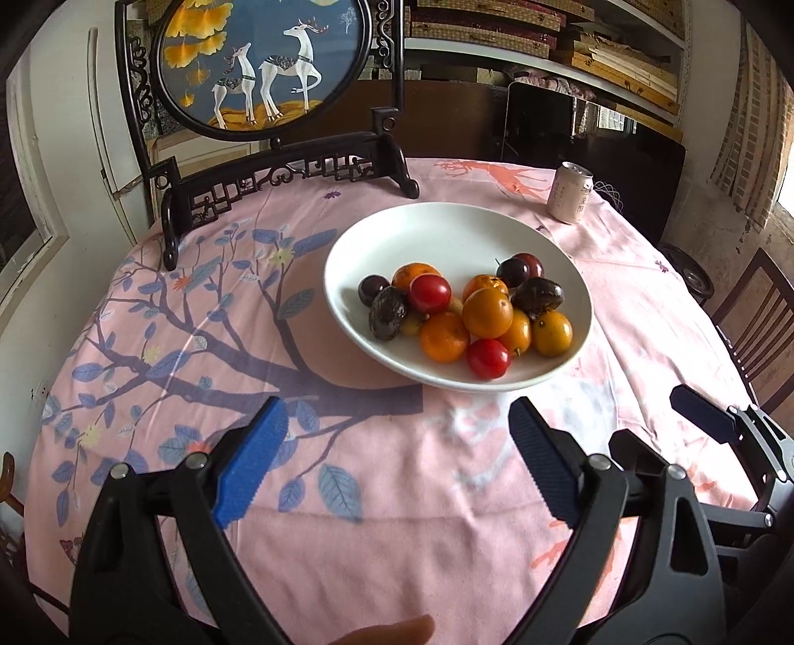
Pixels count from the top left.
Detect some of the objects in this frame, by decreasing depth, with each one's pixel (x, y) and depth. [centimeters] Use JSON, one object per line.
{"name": "silver beverage can", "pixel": [572, 185], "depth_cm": 37.6}
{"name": "white plate", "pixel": [463, 241], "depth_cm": 35.2}
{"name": "red tomato", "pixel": [536, 268], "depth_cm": 27.2}
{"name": "orange fruit", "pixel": [402, 278], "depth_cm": 25.1}
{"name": "orange fruit", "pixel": [479, 282], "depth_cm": 25.0}
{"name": "red tomato", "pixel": [429, 293], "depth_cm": 22.1}
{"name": "orange fruit", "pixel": [517, 339], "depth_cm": 21.8}
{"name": "orange fruit", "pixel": [444, 338], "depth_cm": 21.7}
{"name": "orange fruit", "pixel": [552, 332], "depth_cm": 21.3}
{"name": "red tomato", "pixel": [489, 359], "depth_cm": 20.8}
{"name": "orange fruit", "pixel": [488, 313], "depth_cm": 20.3}

